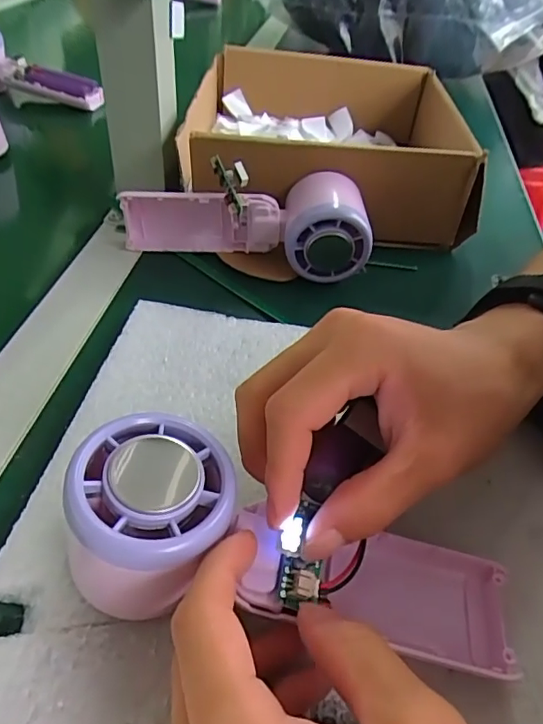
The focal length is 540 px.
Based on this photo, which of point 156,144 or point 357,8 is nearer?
point 156,144

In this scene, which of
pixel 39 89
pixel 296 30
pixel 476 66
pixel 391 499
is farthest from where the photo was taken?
pixel 296 30

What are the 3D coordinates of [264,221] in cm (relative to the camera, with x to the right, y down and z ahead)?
(-0.5, -9.3, 35.6)

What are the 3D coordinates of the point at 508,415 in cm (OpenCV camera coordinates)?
(8.9, 2.0, 20.2)

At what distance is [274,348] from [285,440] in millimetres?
128

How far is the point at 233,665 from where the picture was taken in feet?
0.441

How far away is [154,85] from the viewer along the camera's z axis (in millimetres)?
358

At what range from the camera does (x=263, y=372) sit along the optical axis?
206mm

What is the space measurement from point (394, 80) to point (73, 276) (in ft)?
1.197

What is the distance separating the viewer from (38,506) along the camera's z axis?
224mm

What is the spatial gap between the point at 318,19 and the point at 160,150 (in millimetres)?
430

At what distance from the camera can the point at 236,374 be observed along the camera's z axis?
0.944 ft

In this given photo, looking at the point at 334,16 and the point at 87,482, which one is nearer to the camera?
the point at 87,482

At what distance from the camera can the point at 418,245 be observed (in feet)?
1.344

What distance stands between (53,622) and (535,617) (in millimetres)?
182

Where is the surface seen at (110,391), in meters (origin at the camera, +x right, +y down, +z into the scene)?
(-0.082, 0.015, 0.271)

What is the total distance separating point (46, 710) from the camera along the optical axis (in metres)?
0.173

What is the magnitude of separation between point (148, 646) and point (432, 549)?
114 millimetres

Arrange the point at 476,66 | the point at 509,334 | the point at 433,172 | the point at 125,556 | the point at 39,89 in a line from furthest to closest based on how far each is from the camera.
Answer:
the point at 476,66 > the point at 39,89 > the point at 433,172 > the point at 509,334 > the point at 125,556

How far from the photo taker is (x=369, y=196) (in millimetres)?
381

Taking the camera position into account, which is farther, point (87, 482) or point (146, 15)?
point (146, 15)

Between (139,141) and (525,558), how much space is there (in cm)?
35.8

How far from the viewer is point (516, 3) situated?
59.6cm
